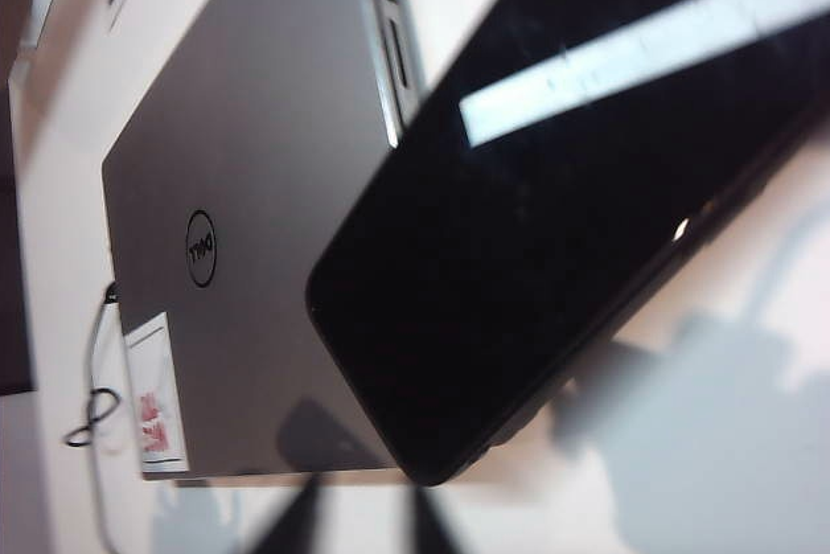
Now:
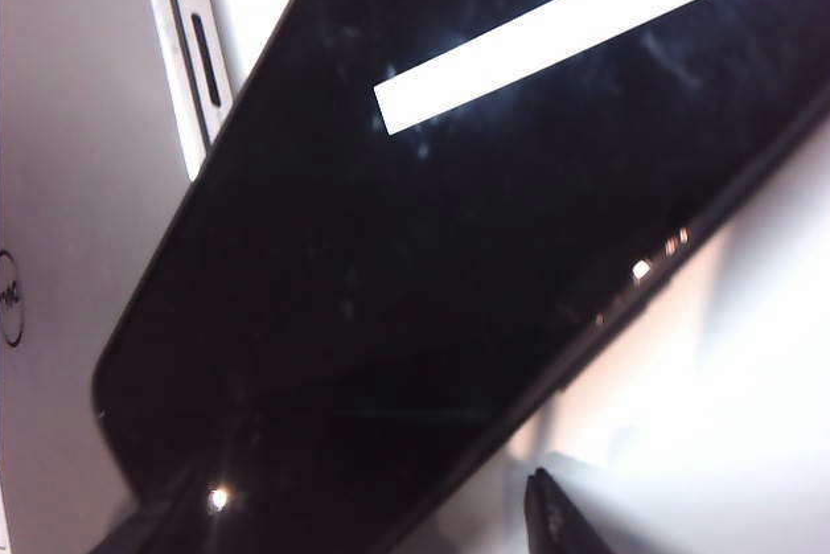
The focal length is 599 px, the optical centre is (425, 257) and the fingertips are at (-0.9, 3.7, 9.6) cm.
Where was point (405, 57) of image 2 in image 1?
[573, 37]
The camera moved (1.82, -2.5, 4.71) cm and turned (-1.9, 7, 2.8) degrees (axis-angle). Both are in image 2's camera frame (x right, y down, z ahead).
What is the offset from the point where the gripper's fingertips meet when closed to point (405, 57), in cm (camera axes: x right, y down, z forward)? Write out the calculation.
In image 1: (573, 37)
Lens distortion: small
With the camera's turn undone = (573, 37) rotated by (1.9, -7, -2.8) degrees = (487, 14)
Shift in x = 487 - 405 = 82 px
Pixels from centre = 487 - 425 = 62 px
Depth = (focal length * move right - pixels from centre * move ahead) / shift = (599 * 1.82 - 62 * 4.71) / 82 = (1090.18 - 292.02) / 82 = 798.16 / 82 = 9.7 cm
Right of the camera = (x - centre x) * depth / focal length = (405 - 425) * 9.7 / 599 = -0.3 cm
Down from the camera = (y - centre y) * depth / focal length = (57 - 257) * 9.7 / 599 = -3.2 cm
Offset = (right, down, depth) - fingertips = (-0.3, -3.2, 9.7) - (-0.9, 3.7, 9.6) = (0.6, -6.9, 0.1) cm
Between the fingers? no
